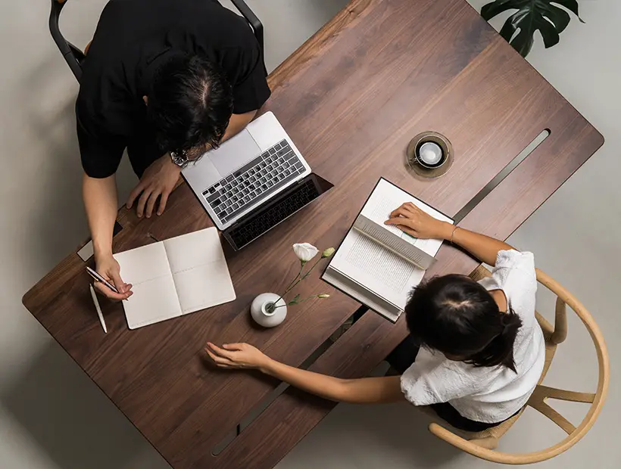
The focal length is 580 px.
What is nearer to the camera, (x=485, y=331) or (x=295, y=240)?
(x=485, y=331)

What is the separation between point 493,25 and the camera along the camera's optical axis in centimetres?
232

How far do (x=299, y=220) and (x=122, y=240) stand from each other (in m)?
0.45

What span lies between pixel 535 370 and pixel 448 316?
0.45m

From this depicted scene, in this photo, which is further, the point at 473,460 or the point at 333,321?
the point at 473,460

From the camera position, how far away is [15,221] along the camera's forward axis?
2.19 m

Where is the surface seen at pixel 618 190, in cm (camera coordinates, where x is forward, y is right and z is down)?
(227, 121, -17)

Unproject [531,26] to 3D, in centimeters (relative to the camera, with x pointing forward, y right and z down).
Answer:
(185, 71, -67)

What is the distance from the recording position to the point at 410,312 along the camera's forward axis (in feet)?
4.02

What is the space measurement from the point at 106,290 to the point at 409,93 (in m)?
0.91

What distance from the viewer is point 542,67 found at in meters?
2.30

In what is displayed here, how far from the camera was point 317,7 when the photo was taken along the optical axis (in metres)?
2.33

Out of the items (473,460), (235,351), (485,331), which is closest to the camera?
(485,331)

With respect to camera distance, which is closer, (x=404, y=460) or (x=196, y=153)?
(x=196, y=153)

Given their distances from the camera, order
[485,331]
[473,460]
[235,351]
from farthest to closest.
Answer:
[473,460] → [235,351] → [485,331]

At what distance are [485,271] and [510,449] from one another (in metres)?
0.86

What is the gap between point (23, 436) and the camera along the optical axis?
2127 millimetres

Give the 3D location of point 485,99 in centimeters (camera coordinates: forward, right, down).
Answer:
(152, 46, -36)

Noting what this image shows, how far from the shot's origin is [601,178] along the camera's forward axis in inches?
89.6

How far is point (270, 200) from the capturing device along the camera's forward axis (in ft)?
4.81

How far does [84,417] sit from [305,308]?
1.19m

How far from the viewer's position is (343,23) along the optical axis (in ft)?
4.99

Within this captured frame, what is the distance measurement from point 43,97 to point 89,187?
1.01 m
